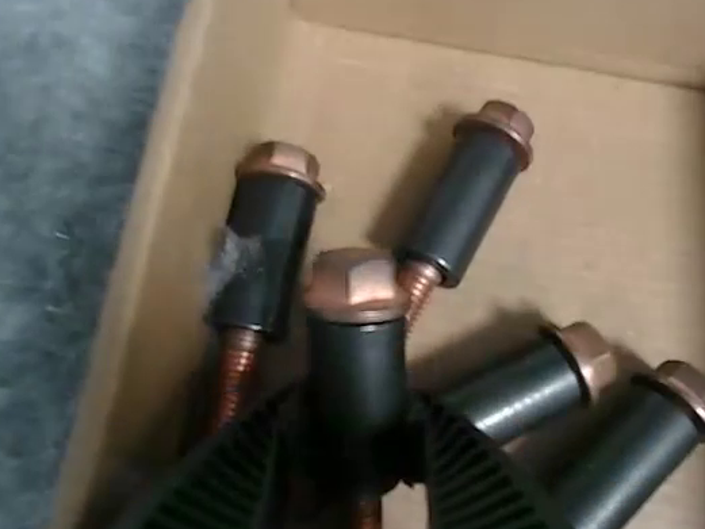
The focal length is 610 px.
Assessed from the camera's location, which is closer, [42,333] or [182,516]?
[182,516]

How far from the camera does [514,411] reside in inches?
4.97

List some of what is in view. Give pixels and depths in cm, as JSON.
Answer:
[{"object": "cardboard box", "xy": [502, 15], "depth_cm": 15.3}]

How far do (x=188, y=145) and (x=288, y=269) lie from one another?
0.123ft

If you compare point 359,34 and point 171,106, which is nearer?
point 171,106

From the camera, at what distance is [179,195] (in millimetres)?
108

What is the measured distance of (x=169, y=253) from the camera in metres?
0.107

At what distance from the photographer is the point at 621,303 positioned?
151mm

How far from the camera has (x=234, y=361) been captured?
0.131 metres

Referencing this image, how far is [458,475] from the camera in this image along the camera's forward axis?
0.098 meters

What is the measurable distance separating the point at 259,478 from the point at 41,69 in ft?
0.426

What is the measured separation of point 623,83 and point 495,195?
0.195 feet

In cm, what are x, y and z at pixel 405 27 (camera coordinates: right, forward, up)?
(1.4, 16.4, 6.3)

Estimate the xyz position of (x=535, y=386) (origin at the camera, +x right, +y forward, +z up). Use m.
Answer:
(0.039, 0.128, -0.026)

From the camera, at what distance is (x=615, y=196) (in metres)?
0.161

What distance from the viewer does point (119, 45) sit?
0.171 meters

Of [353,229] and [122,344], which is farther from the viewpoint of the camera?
[353,229]

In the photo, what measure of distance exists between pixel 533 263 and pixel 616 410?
0.041m
